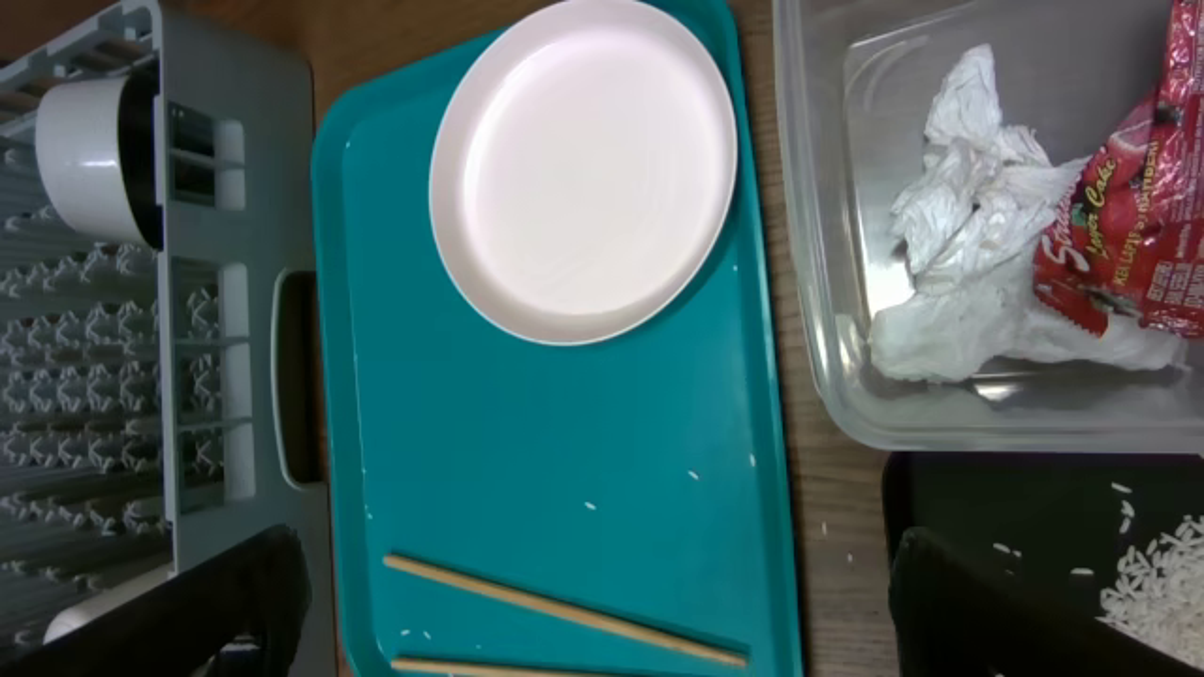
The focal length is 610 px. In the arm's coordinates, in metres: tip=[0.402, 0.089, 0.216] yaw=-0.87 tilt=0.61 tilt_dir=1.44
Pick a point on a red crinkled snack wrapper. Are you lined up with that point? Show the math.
Red crinkled snack wrapper: pixel (1118, 260)
Spot straight below the gripper: (794, 411)
Offset right in the picture ≈ 0.109 m
Offset up in the picture ≈ 0.061 m
Picture right, in the arm's axes = (cos(yaw), sin(yaw)) = (cos(-0.87), sin(-0.87)) = (0.645, -0.764)
Picture up, in the arm's axes = (-sin(yaw), cos(yaw)) = (0.764, 0.645)
Move = offset right * picture right + offset up * picture up = 0.109 * (0.645, -0.764) + 0.061 * (0.764, 0.645) = (0.117, -0.044) m
Target = tip + move = (0.402, 0.089) + (0.117, -0.044) = (0.519, 0.045) m
Length of the move = sqrt(0.117^2 + (-0.044)^2) = 0.125 m
Lined up (within 0.02 m)? 0.125 >= 0.02, so no
